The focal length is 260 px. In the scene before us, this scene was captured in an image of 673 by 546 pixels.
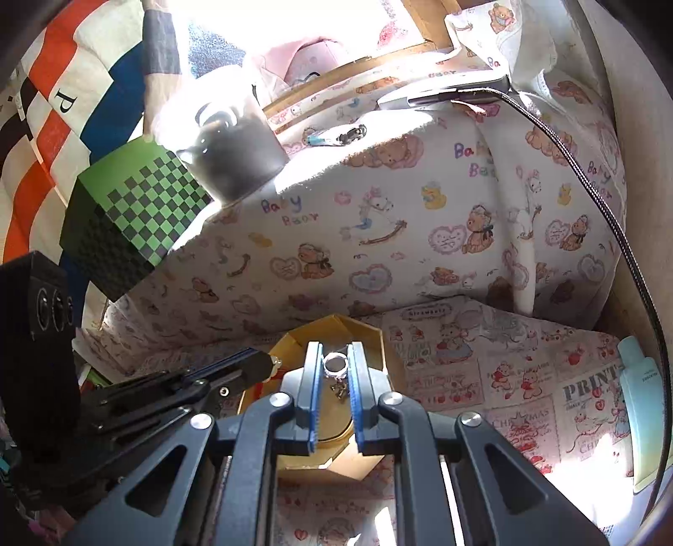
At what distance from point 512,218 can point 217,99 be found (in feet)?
0.715

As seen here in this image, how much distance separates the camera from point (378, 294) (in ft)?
0.729

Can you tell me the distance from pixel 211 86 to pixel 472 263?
23.8 cm

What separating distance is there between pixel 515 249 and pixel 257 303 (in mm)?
231

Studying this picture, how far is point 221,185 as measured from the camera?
184 mm

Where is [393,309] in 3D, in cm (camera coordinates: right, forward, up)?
(5.4, 23.2, -2.4)

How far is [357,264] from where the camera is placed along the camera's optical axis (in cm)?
20.2

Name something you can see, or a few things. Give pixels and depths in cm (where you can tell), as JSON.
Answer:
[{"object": "silver ring", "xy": [335, 363]}, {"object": "black cable", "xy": [586, 183]}, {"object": "pale bottle", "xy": [644, 403]}, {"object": "yellow octagonal box", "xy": [290, 338], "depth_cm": 21.4}]

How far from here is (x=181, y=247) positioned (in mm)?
212

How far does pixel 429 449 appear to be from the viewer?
5.5cm

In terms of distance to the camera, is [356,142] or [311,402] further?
[356,142]

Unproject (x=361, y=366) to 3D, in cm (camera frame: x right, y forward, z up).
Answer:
(1.1, 10.1, -3.4)

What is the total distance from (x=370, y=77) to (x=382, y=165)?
13.9cm

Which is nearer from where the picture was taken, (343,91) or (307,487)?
(307,487)

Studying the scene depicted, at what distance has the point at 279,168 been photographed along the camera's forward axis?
192mm

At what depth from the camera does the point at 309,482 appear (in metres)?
0.136

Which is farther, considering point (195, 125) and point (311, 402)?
point (195, 125)

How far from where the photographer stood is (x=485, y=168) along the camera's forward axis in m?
0.128
